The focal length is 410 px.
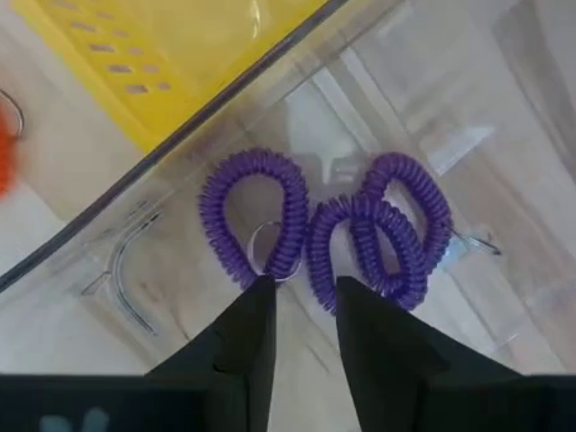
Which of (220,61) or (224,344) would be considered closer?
(224,344)

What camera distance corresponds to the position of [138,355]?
0.18m

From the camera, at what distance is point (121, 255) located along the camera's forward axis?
167 millimetres

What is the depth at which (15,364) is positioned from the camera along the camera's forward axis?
0.567 ft

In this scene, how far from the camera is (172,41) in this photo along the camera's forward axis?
14.9 centimetres

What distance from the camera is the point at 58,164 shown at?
15.6 cm

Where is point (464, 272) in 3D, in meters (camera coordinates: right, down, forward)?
(0.078, 0.025, 0.185)

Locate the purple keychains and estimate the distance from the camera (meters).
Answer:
(359, 236), 0.164 meters

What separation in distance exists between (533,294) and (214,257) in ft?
0.48

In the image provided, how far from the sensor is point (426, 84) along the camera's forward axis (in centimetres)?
16.5

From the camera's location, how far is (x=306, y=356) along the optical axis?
0.612ft

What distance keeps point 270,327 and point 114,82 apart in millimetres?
74

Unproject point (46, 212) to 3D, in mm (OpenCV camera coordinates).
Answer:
(-98, -1, 160)

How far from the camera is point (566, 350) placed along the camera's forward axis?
0.20 m

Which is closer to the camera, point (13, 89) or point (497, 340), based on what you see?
point (13, 89)

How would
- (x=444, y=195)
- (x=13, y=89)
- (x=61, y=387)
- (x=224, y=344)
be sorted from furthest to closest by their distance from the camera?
(x=444, y=195), (x=13, y=89), (x=224, y=344), (x=61, y=387)

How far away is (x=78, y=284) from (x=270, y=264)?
8.2cm

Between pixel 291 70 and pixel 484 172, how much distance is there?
0.299ft
